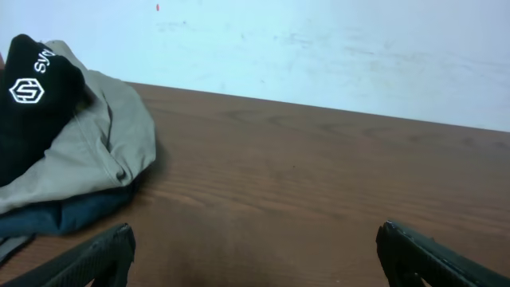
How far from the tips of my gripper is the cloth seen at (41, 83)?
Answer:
0.242 metres
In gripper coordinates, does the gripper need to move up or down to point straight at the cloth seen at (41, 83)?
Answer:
up
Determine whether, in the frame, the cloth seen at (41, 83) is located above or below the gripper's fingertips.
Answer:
above
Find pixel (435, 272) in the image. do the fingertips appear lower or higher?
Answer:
higher
